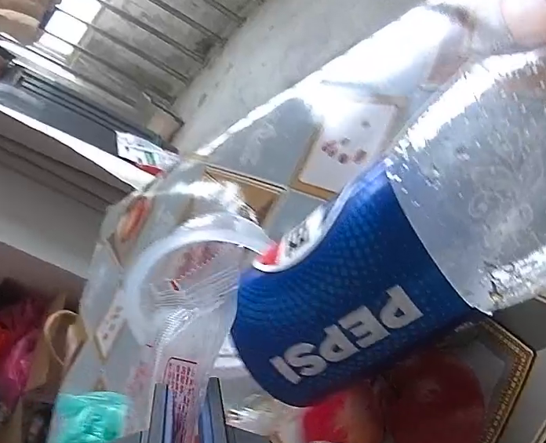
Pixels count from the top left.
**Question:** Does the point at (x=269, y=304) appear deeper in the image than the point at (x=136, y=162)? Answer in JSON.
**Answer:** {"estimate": false}

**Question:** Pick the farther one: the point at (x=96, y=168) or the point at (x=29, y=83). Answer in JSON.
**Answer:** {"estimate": "point at (x=29, y=83)"}

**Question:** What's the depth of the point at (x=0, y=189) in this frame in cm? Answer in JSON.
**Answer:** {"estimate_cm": 119}

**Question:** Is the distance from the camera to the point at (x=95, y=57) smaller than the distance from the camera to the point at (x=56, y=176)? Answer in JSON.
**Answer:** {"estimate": false}

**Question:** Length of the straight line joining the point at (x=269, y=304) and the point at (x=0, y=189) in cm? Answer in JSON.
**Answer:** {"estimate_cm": 130}

